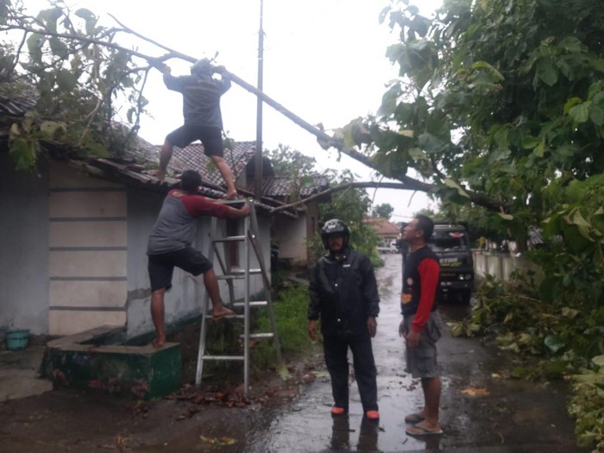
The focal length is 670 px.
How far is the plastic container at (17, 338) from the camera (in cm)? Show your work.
Opposite edges: (5, 339), (29, 339)
Real size ≈ 29.7 cm
Size in the image = 29 - 5 = 24 px
Distance = focal length * real size / size in the image = 670 * 29.7 / 24 = 829.1 cm
